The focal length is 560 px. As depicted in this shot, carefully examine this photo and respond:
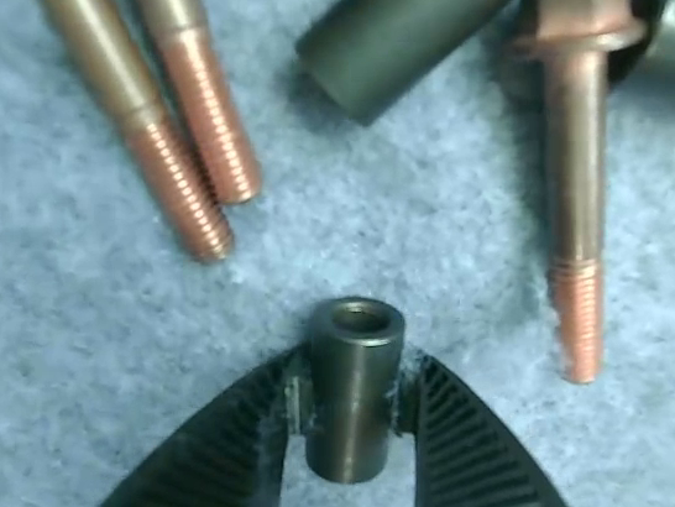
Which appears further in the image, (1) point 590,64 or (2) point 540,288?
(2) point 540,288

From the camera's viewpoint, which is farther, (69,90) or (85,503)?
(85,503)

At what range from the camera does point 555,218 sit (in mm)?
98

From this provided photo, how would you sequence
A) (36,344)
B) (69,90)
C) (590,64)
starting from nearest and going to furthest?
(590,64), (69,90), (36,344)

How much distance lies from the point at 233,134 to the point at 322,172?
17 mm

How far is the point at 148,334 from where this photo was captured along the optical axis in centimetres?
12.0

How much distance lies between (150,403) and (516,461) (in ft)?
0.264

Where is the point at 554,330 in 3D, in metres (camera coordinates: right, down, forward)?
(0.044, 0.016, 0.111)

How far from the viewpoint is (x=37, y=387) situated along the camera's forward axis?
0.128 metres

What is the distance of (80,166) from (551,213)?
0.087 m

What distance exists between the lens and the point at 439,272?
0.110m

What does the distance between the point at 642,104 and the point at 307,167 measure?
0.060 metres

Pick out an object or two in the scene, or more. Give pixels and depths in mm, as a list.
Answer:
- sleeve (354, 335): 101 mm

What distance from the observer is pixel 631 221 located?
0.340 ft

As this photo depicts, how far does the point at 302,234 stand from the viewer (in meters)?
0.109

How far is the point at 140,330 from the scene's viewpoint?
120 mm

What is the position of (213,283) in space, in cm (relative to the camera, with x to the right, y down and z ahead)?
(-2.5, 0.6, 11.5)

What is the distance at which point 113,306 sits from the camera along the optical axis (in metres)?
0.118
